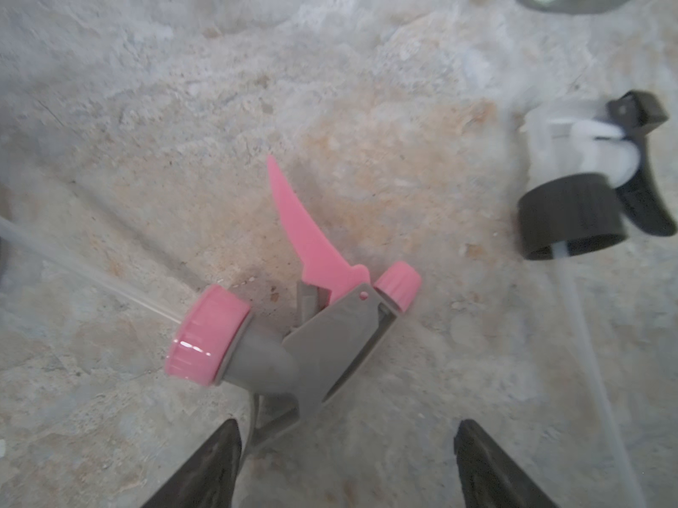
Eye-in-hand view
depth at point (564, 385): 112 millimeters
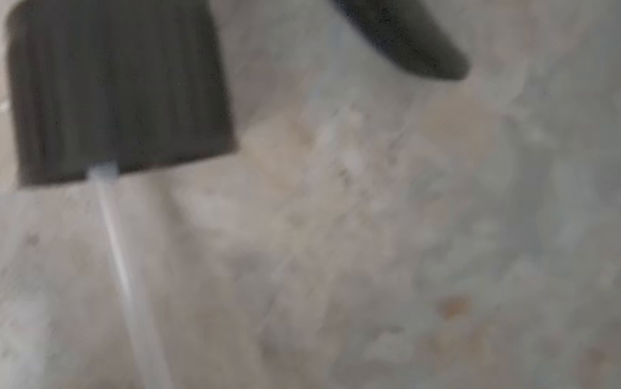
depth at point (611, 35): 114 millimeters
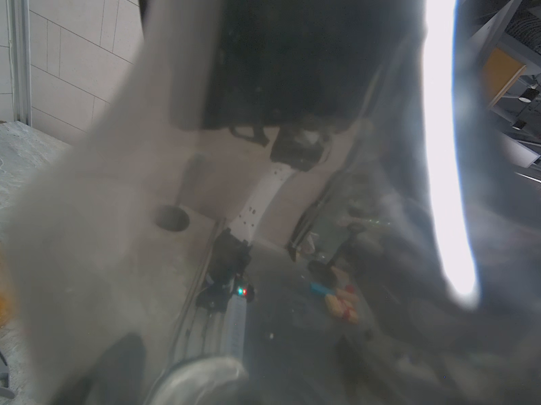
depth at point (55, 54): 588 millimeters
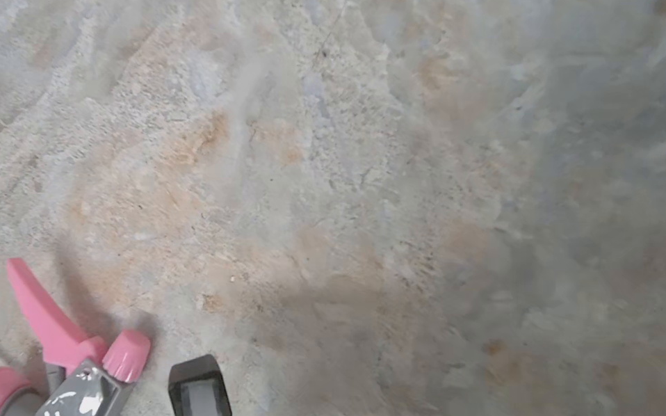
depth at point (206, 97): 184 millimeters
